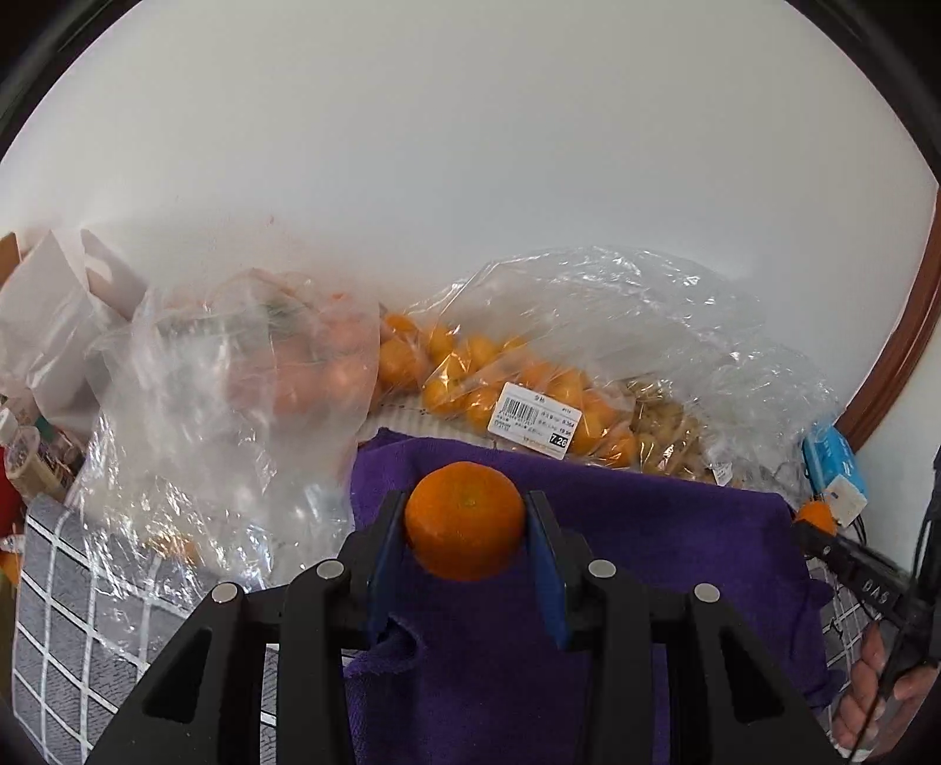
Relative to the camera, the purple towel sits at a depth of 13.4 centimetres.
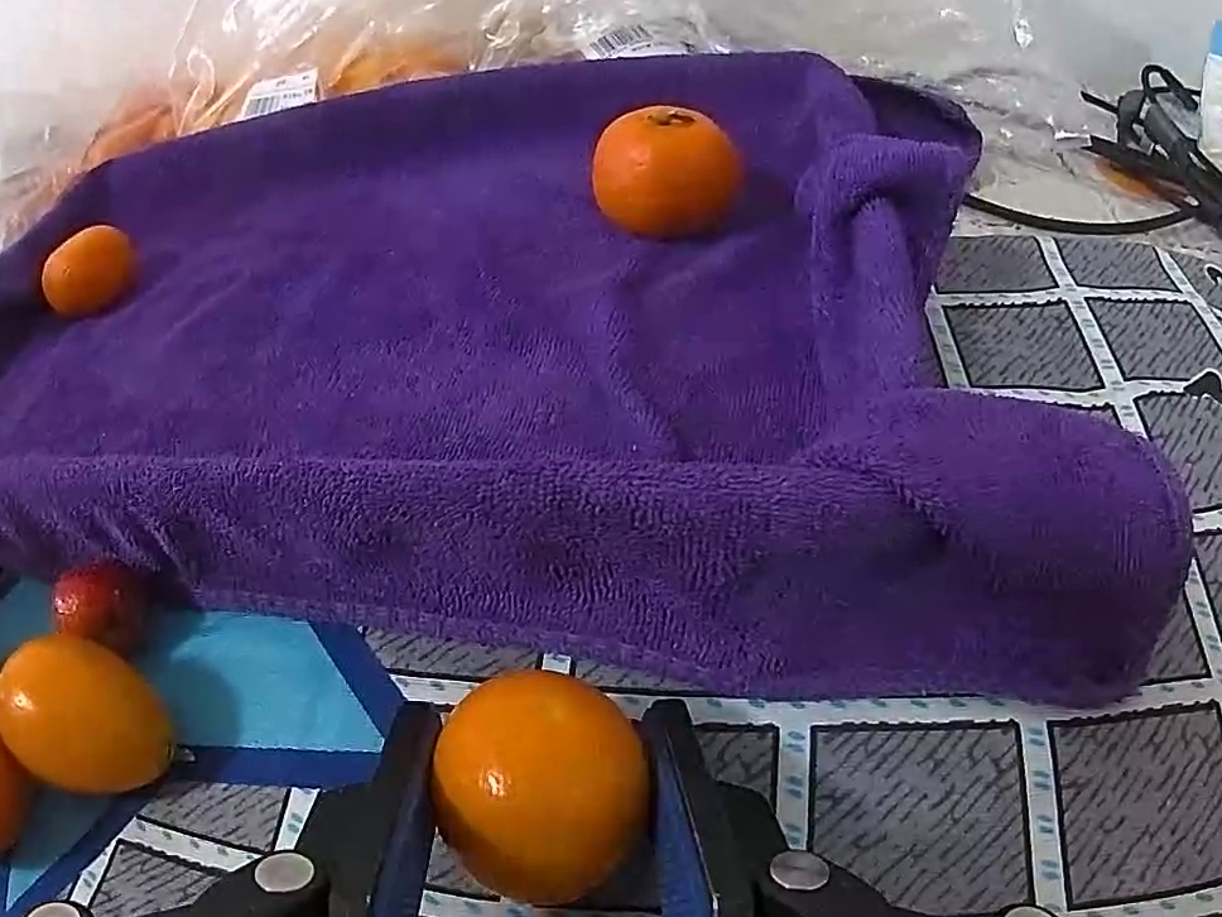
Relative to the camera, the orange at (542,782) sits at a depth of 9.2 centimetres.
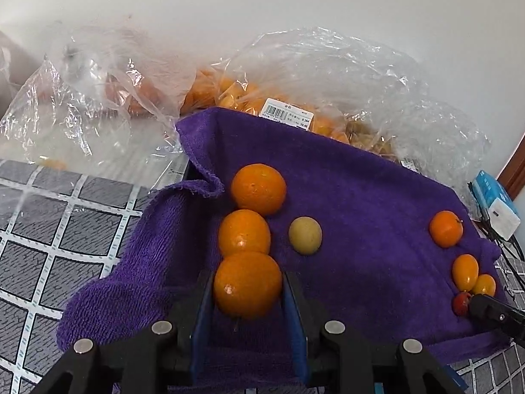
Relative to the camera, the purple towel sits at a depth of 18.6 centimetres.
